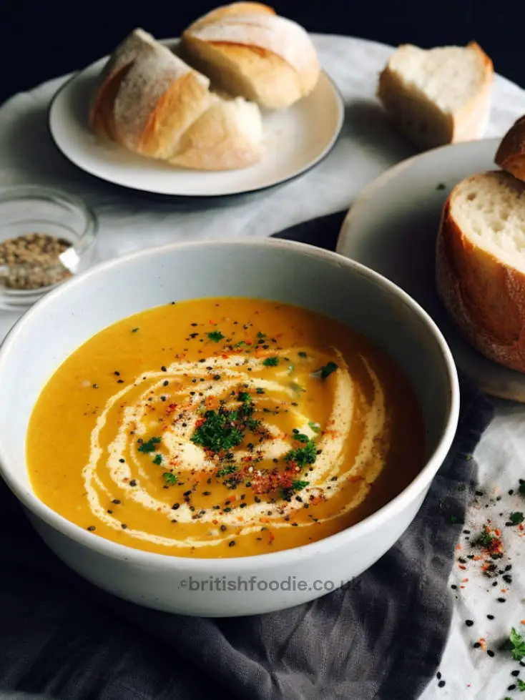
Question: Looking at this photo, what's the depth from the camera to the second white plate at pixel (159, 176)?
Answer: 76.1 centimeters

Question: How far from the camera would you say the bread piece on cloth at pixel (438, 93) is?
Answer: 80.6 centimeters

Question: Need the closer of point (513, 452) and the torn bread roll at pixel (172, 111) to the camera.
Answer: Point (513, 452)

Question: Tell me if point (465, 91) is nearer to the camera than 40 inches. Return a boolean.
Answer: True

